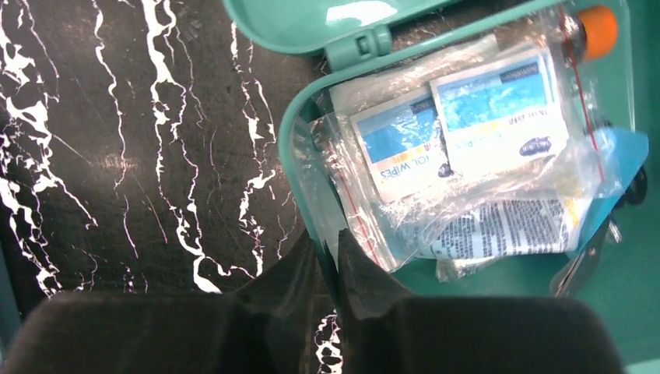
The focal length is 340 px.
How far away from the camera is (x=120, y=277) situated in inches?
11.01

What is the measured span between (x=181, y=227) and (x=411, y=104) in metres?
0.197

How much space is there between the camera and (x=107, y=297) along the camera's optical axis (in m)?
0.034

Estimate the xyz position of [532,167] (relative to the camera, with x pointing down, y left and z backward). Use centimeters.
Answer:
(-1.2, -10.1, -16.7)

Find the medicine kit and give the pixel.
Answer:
[289,156]

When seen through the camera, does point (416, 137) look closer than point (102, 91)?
Yes

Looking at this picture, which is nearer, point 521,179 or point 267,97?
point 521,179

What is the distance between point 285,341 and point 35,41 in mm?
273

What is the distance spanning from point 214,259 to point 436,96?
0.208 meters

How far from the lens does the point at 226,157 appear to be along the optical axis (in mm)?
243

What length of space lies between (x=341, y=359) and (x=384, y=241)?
181 mm

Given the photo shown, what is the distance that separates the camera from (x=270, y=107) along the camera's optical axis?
0.757 feet

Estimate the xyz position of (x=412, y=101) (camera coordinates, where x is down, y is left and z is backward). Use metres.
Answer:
(-0.043, -0.040, -0.165)

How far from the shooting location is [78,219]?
0.262 m

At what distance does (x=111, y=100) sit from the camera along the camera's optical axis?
23.1cm

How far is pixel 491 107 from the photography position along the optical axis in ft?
0.526

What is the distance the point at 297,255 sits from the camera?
10.7 cm

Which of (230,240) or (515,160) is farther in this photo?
(230,240)
